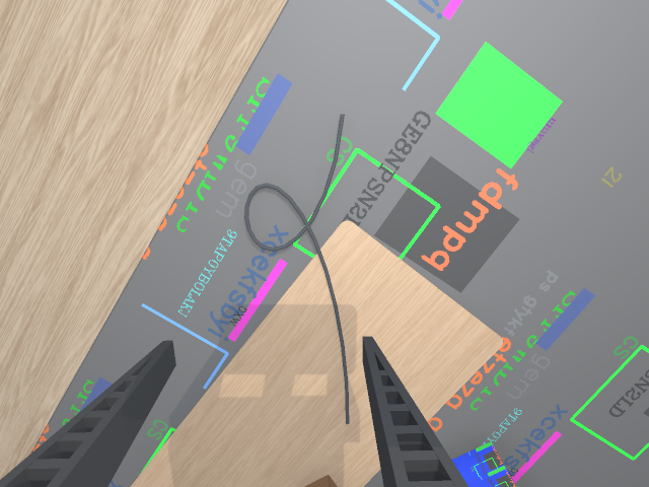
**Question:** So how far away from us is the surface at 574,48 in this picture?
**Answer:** 34 cm.

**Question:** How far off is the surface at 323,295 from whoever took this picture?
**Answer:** 40 cm.

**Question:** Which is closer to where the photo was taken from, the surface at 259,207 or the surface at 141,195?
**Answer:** The surface at 259,207.

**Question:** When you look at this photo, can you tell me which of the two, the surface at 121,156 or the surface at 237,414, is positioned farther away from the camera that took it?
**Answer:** The surface at 121,156.

